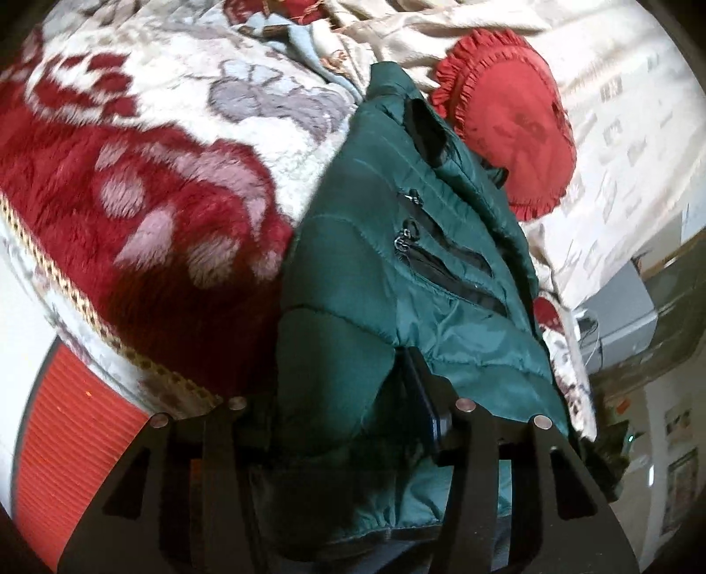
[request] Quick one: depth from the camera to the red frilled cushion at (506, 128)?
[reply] Close to 397 millimeters.
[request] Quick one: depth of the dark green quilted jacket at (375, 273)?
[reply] Close to 117 millimeters.
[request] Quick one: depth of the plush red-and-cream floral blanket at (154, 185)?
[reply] Close to 87 millimeters.
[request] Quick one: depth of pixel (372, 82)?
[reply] Close to 290 millimeters.
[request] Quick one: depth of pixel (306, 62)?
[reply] Close to 262 millimeters.
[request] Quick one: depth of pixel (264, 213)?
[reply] Close to 113 millimeters.
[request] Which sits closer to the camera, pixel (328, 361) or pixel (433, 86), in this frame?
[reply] The nearer one is pixel (328, 361).
